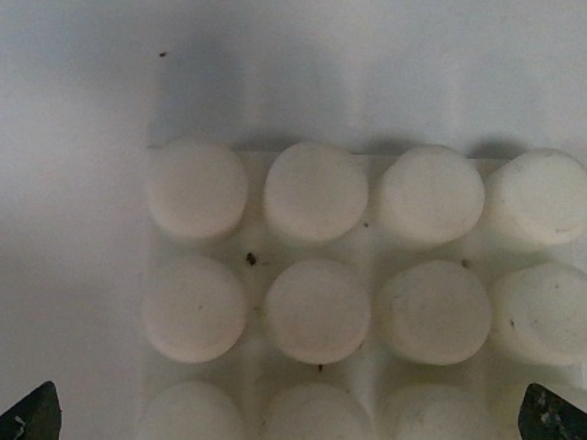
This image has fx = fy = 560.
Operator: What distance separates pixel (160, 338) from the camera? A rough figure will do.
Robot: 0.13 m
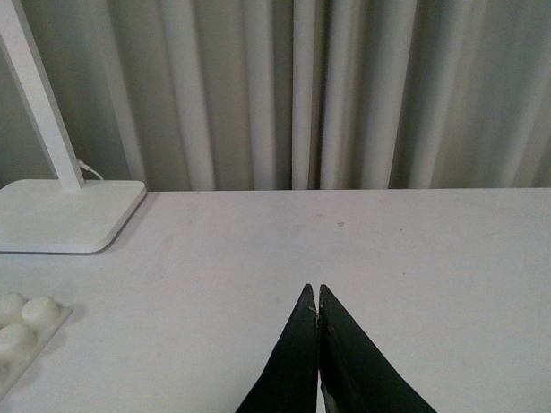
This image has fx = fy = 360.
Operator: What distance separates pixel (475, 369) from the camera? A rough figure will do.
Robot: 0.28 m
